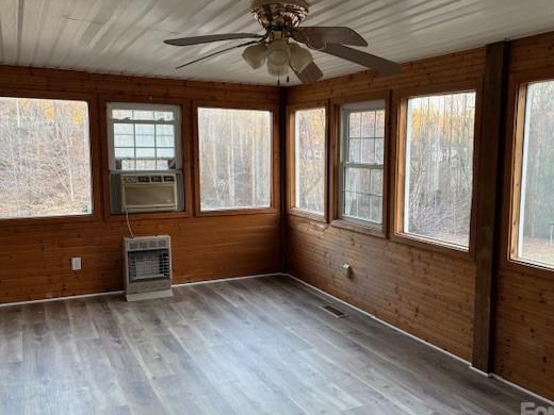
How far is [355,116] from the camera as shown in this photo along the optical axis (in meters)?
4.83

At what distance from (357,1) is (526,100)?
142 centimetres

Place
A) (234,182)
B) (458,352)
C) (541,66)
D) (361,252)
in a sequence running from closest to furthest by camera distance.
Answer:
(541,66) → (458,352) → (361,252) → (234,182)

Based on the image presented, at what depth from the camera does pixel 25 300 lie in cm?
499

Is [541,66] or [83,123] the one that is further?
[83,123]

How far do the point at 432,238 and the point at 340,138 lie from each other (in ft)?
5.08

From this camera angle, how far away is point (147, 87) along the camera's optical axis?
17.3 ft

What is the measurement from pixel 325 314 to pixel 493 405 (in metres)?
1.90

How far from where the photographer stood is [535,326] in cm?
310

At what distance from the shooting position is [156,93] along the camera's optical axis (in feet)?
17.5

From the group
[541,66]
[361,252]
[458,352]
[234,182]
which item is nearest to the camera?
[541,66]

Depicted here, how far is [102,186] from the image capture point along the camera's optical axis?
5.16 metres

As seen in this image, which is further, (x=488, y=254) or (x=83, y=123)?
(x=83, y=123)

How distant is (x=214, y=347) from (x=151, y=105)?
2771 mm

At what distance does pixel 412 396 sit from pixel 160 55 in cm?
321

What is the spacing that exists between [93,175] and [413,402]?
379 centimetres

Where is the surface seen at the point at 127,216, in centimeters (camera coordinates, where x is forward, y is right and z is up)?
(530, -161, -10)

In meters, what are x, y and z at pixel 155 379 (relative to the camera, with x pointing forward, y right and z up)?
(3.36, -0.83, -1.18)

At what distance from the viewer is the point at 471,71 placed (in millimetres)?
3453

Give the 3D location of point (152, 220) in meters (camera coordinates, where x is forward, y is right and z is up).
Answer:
(5.44, -1.37, -0.15)

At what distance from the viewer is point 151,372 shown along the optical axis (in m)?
3.45

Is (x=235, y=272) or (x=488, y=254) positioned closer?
(x=488, y=254)

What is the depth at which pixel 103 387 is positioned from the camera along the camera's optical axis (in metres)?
3.24
